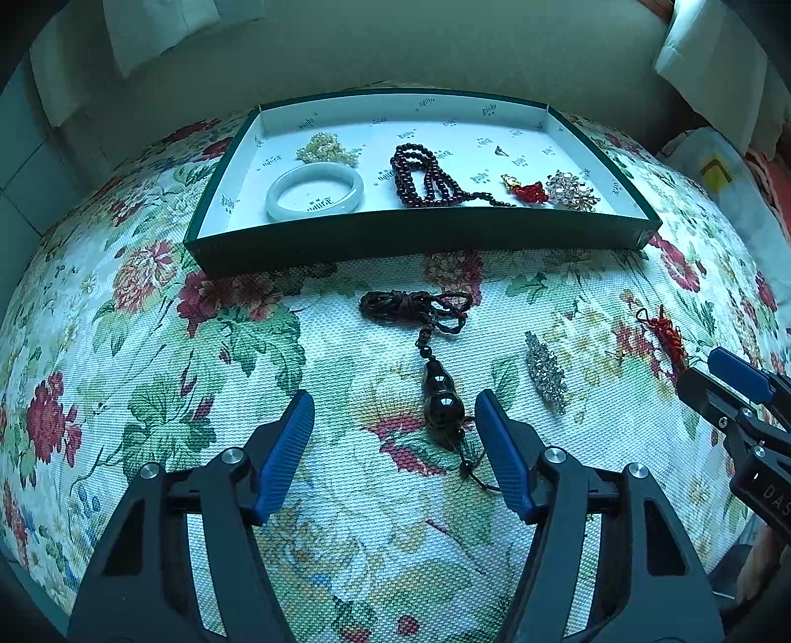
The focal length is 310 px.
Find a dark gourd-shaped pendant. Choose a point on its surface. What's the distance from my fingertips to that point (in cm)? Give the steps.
Where the fingertips would meet: at (394, 398), depth ≈ 13.1 cm
Dark gourd-shaped pendant: at (443, 409), depth ≈ 11.6 cm
Ahead = object depth − fingertip depth = 11.6 − 13.1 = -1.5 cm
Right of the fingertips ≈ 1.9 cm
Down from the fingertips ≈ 0.1 cm
Distance = √(ahead² + right² + down²) = √((-1.5)² + 1.9² + 0.1²) = 2.4 cm
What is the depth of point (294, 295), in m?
0.159
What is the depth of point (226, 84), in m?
0.337
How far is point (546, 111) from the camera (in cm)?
26.7
